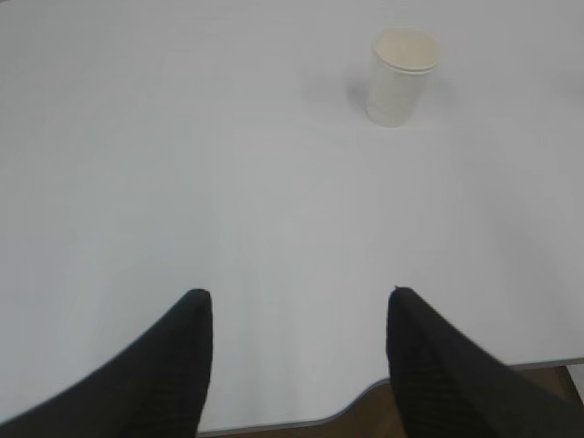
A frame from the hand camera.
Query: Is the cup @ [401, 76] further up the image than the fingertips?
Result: Yes
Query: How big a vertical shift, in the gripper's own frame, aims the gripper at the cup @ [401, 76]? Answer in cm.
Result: Up: 3.0 centimeters
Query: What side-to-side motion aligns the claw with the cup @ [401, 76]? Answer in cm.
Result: Right: 10.5 centimeters
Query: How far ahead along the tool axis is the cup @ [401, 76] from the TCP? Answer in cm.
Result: 36.6 centimeters
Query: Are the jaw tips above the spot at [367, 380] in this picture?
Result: Yes
